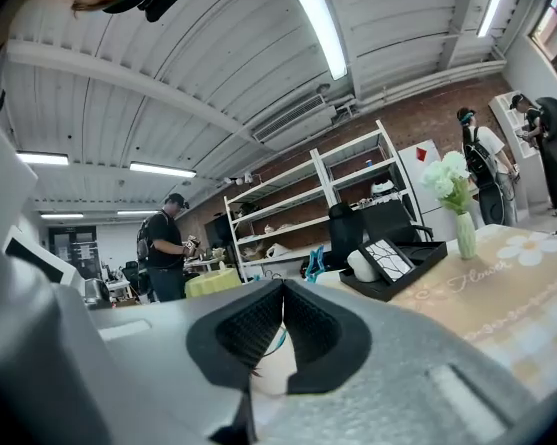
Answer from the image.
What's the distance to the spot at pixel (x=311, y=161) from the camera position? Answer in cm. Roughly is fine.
about 202 centimeters

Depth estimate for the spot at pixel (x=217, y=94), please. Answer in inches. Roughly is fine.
about 58 inches

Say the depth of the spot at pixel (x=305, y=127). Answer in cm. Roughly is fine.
about 220 centimeters

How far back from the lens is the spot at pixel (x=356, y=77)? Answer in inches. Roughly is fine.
about 54 inches

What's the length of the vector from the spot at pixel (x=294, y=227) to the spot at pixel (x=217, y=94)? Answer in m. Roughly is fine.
about 2.15 meters

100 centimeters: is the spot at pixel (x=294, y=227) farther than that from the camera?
yes

